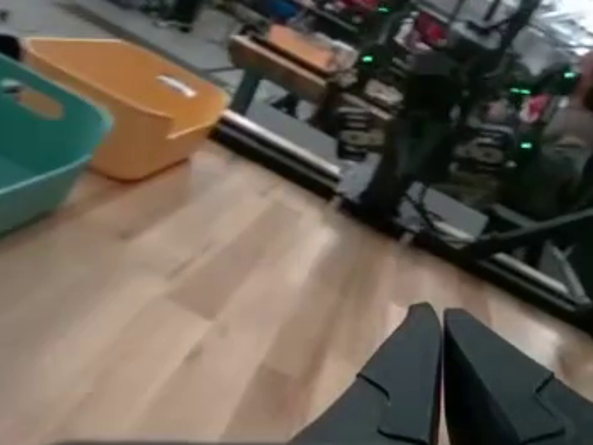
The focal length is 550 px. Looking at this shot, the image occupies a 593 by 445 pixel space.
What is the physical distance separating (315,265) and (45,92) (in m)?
0.27

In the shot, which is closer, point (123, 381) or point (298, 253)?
point (123, 381)

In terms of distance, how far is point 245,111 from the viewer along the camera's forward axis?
1781mm

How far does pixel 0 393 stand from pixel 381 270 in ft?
1.33

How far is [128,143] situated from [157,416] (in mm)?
284

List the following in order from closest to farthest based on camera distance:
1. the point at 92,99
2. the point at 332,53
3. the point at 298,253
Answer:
the point at 92,99, the point at 298,253, the point at 332,53

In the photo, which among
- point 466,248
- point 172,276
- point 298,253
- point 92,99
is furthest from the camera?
point 466,248

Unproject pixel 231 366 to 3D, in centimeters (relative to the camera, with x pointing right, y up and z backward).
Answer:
(-4.1, -9.6, -37.7)

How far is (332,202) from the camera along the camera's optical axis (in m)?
0.75

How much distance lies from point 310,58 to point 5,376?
173.6 cm

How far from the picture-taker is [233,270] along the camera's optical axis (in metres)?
0.49

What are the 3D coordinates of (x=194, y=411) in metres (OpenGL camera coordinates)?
(-0.057, -0.109, -0.328)

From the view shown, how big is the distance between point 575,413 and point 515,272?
757 millimetres

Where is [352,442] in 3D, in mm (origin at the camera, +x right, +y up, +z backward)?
(6, -23, -57)

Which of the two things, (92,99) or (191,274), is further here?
(92,99)

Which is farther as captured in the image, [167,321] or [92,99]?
[92,99]

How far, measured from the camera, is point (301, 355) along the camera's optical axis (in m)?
0.42

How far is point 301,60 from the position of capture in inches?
73.22

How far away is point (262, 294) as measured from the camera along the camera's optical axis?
0.47m

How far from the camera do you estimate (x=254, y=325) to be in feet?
1.41

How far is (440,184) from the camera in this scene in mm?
571

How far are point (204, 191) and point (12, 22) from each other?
3.60 meters

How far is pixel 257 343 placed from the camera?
16.09 inches
